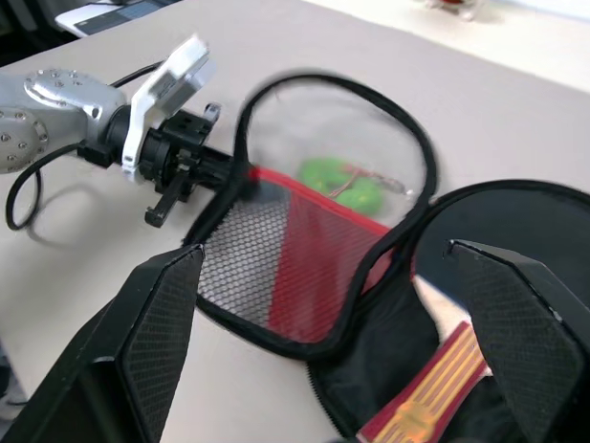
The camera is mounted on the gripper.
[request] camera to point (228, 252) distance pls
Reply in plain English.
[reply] From the look of it, point (228, 252) is 28.4cm from the camera.
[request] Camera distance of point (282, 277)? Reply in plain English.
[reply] The distance from the camera to point (282, 277) is 27.1cm.
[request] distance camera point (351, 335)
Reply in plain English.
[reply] In camera coordinates, point (351, 335) has a depth of 24.6cm.
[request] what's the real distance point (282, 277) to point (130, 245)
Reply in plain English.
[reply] Point (282, 277) and point (130, 245) are 13.3cm apart.
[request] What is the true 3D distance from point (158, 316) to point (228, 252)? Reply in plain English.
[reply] In the real scene, point (158, 316) and point (228, 252) are separated by 21.4cm, point to point.
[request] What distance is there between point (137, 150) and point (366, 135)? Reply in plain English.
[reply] The direct distance between point (137, 150) and point (366, 135) works out to 21.7cm.
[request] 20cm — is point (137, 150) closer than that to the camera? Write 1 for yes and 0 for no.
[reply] 0
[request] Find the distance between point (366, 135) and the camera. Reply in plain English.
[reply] The estimated depth of point (366, 135) from the camera is 37.9cm.
